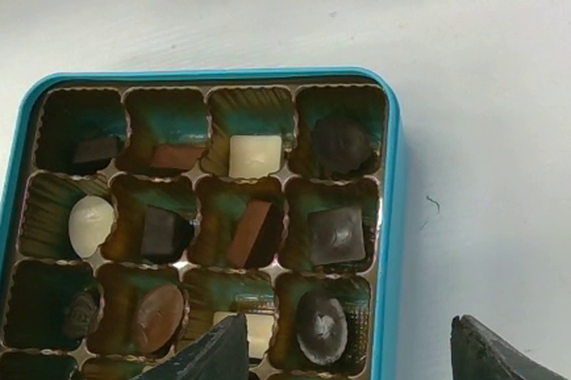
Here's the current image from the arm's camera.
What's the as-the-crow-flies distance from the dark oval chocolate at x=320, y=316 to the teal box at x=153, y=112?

0.134 metres

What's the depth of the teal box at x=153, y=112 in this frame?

0.284 metres

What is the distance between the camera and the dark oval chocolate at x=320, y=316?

0.258 metres

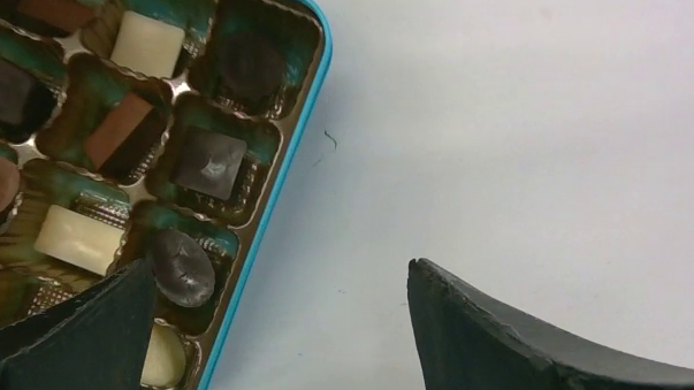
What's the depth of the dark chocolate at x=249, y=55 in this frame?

0.200 metres

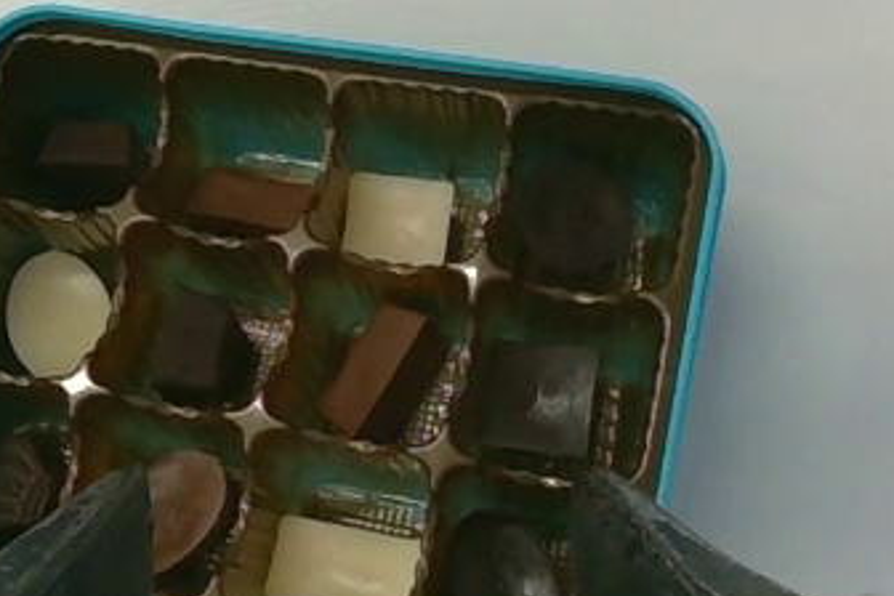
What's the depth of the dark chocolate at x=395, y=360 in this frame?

0.276 metres

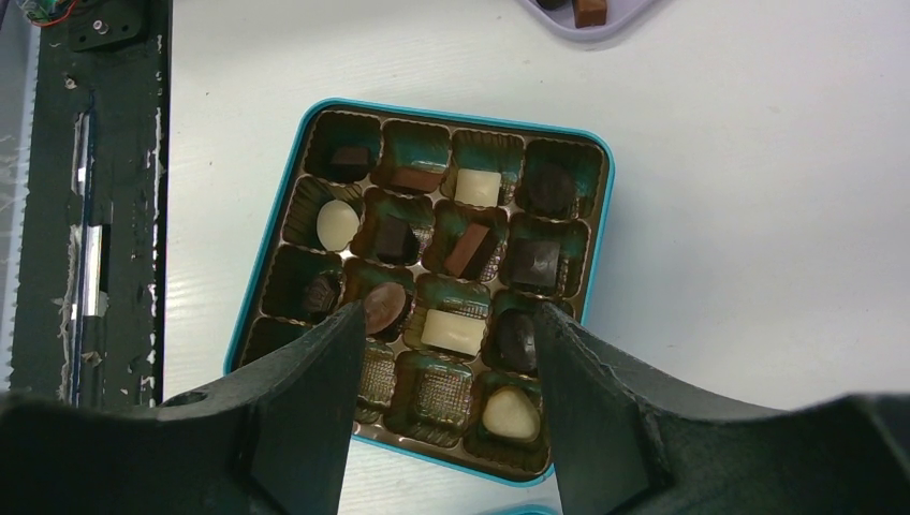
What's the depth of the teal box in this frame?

0.272 metres

